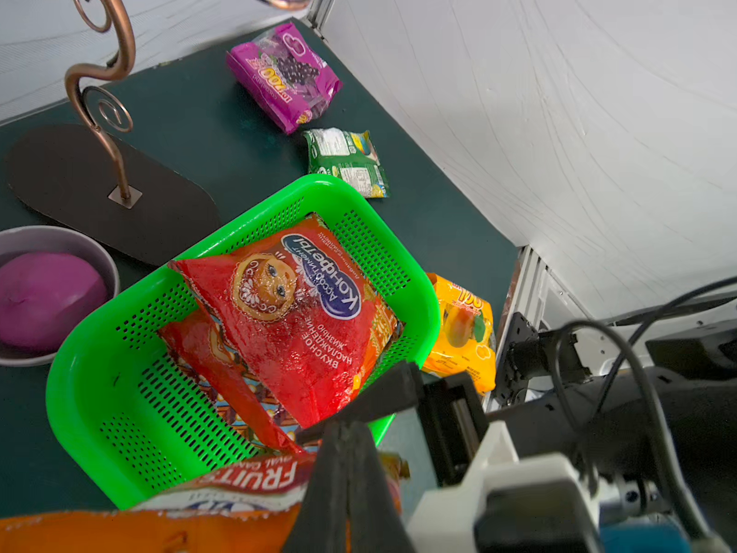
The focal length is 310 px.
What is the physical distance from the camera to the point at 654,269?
0.713m

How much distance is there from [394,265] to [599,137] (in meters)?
0.482

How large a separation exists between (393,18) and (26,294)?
72.2 centimetres

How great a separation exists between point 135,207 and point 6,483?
0.260m

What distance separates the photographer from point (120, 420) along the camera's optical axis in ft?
0.905

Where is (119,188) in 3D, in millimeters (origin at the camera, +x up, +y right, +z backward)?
(97, -291, -340)

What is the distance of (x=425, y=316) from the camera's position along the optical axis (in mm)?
440

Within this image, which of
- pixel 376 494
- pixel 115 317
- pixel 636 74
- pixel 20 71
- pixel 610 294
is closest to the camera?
pixel 376 494

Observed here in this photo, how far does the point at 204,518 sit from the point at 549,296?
84.1cm

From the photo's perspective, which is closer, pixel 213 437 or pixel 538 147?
pixel 213 437

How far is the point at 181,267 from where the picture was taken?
0.267m

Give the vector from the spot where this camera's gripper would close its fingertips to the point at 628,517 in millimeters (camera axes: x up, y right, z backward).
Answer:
(-55, 124, -55)

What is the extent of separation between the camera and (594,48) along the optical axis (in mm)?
530

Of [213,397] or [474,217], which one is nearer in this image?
[213,397]

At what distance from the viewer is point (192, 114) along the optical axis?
434 millimetres

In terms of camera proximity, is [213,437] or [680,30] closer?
[213,437]

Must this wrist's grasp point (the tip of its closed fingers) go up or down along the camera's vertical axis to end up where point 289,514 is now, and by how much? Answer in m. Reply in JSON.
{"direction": "down", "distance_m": 0.030}

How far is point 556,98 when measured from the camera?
594 millimetres

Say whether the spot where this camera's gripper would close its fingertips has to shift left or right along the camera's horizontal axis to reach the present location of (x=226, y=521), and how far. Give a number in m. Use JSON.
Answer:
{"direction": "left", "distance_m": 0.044}

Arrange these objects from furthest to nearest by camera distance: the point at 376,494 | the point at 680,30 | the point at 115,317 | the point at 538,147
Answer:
the point at 538,147 > the point at 680,30 > the point at 115,317 > the point at 376,494

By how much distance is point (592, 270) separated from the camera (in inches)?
30.61

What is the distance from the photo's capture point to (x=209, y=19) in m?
0.466

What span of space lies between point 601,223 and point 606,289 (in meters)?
0.181

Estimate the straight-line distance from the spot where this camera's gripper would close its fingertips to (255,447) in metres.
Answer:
0.310

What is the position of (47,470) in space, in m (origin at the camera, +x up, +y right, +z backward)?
(-0.160, -0.284, -0.258)

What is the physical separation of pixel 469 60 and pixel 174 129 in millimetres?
552

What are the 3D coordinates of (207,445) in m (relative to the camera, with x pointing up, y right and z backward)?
(-0.171, -0.175, -0.329)
